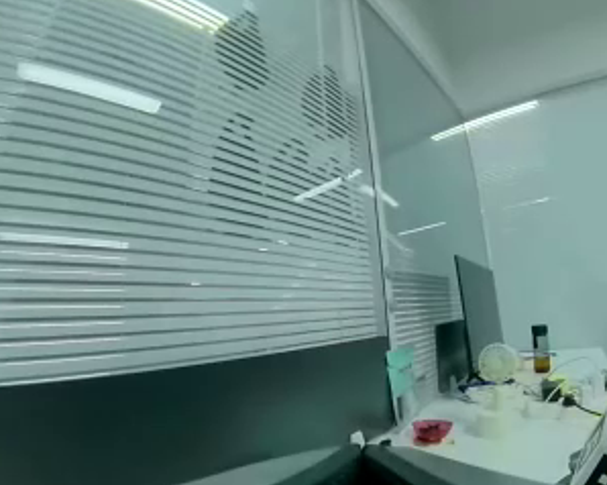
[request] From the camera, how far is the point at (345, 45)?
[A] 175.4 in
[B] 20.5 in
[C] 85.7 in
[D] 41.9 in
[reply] [D]
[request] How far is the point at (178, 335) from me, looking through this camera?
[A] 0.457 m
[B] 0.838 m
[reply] [A]
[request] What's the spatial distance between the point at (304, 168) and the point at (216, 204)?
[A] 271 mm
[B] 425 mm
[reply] [A]
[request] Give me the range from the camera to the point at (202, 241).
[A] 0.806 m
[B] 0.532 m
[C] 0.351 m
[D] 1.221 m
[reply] [B]
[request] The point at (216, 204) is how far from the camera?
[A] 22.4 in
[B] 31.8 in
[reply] [A]
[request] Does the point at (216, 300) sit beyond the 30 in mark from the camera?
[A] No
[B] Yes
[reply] [A]
